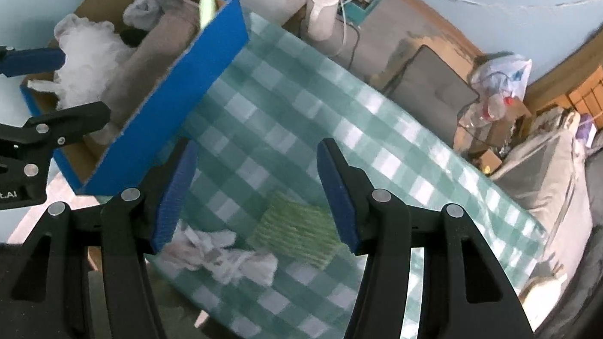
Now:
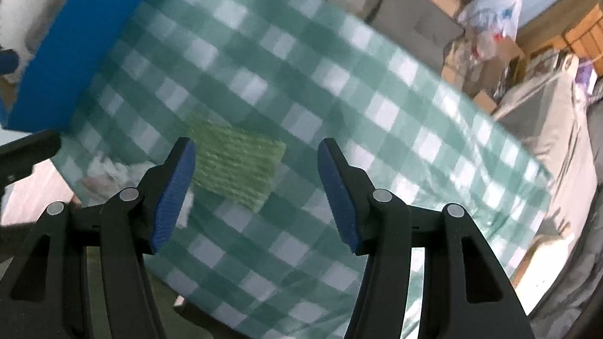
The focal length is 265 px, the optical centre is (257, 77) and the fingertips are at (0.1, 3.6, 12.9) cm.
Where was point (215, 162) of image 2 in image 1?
[294, 233]
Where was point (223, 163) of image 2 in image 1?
[301, 234]
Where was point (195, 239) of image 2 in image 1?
[264, 292]
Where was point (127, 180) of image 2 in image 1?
[210, 246]
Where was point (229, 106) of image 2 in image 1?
[306, 187]
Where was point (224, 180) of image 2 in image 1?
[300, 247]
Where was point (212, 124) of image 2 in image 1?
[293, 203]
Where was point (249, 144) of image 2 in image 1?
[323, 219]
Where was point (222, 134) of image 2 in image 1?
[302, 211]
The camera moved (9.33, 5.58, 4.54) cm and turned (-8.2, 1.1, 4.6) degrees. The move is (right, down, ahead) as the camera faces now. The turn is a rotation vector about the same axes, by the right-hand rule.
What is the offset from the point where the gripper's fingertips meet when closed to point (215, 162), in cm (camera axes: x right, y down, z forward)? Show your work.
Match in image 1: (294, 233)
Lens distortion: too large to triangulate
Depth by eye ≈ 25.4 cm
Right of the camera ≈ -4.2 cm
Down from the camera ≈ 8.5 cm
Offset = (right, down, depth) - fingertips = (-4.2, 8.5, 25.4) - (0.1, 3.6, 12.9) = (-4.3, 4.9, 12.5) cm
If I closed now, would that point be between the fingertips? no
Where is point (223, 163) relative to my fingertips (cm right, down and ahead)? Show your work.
Match in image 1: (301, 234)
Lens distortion: too large to triangulate
Depth by eye ≈ 25.2 cm
Right of the camera ≈ -3.3 cm
Down from the camera ≈ 8.6 cm
Offset = (right, down, depth) - fingertips = (-3.3, 8.6, 25.2) - (0.1, 3.6, 12.9) = (-3.4, 5.0, 12.3) cm
If I closed now, would that point be between the fingertips? no
